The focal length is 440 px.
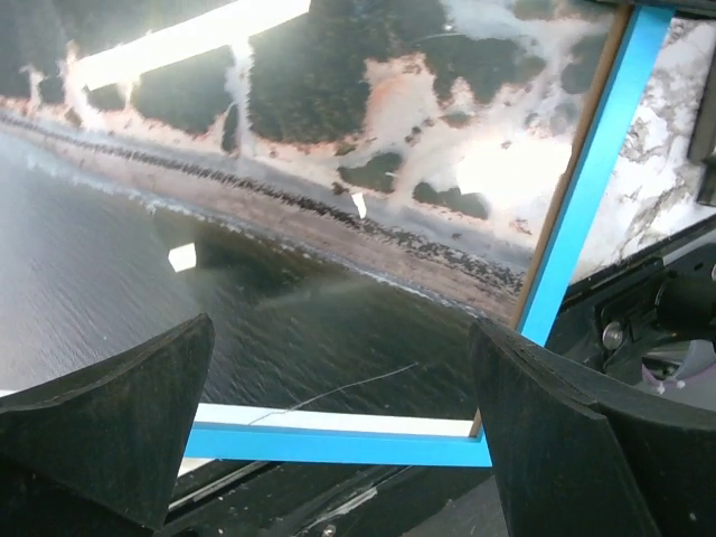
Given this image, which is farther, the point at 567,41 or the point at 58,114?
the point at 567,41

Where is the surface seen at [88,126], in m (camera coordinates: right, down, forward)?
(-0.121, -0.066, 0.193)

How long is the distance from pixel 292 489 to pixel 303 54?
0.996ft

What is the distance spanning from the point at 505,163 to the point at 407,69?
7.5 cm

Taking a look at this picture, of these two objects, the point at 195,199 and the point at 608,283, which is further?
the point at 608,283

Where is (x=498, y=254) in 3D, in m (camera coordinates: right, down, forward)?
(0.082, -0.011, 0.261)

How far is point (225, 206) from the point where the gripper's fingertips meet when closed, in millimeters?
105

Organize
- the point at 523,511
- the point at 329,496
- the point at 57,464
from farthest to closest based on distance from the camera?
the point at 329,496, the point at 523,511, the point at 57,464

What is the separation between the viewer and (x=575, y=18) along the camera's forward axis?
22.7 cm

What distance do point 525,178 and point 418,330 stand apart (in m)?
0.107

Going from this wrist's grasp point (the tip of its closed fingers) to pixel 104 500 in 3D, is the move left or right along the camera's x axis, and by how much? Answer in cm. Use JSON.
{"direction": "left", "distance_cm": 4.3}

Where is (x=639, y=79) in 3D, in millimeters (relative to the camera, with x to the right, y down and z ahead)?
(155, -108, 241)

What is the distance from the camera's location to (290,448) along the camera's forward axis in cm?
26.4

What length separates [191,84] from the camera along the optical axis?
197mm

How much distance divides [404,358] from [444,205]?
95 millimetres

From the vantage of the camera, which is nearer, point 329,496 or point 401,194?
point 401,194

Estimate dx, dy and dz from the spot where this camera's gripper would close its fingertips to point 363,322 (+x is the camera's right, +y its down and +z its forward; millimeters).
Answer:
(8, 10, 105)

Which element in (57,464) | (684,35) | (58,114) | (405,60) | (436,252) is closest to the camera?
(57,464)

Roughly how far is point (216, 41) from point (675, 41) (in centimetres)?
45.7

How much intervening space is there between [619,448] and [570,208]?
0.219 meters

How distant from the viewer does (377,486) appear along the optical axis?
1.204ft

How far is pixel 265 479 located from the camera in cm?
32.9

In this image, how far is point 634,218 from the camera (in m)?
0.444

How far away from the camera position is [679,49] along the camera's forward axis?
43.0cm

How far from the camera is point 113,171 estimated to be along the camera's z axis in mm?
201

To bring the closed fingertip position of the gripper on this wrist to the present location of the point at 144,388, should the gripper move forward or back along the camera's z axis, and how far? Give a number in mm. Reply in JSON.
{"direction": "back", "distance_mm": 49}

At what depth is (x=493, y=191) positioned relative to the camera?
248mm
